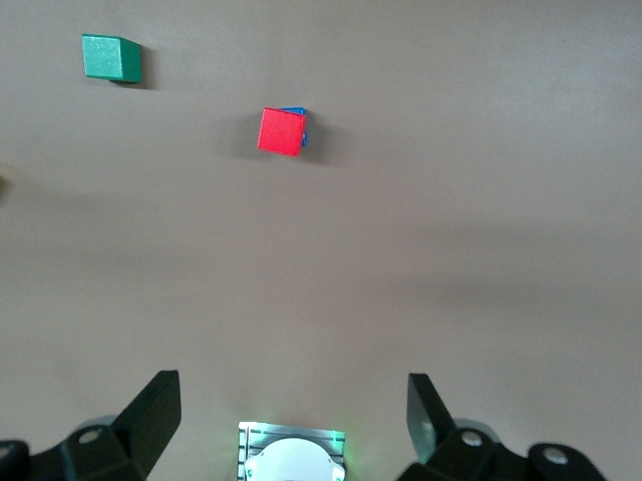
1. Which is closer: pixel (300, 96), pixel (77, 466)? Answer in a sentence.
The nearer one is pixel (77, 466).
2. How far is pixel (258, 187) away from pixel (392, 213)? Give it in inches. Tell me briefly.
Straight line: 8.1 inches.
3. Could you work out the distance between pixel (445, 150) and pixel (77, 466)? Give it in inches. Tell me briefly.
21.7 inches or so.
4. Please tell me the depth of pixel (445, 150) as seen from the camera. Give it in inches. Tell me briefly.
Looks like 21.9 inches.
5. please estimate depth for pixel (11, 138)
Give it in inches. Answer in a sentence.
It's roughly 22.3 inches from the lens.
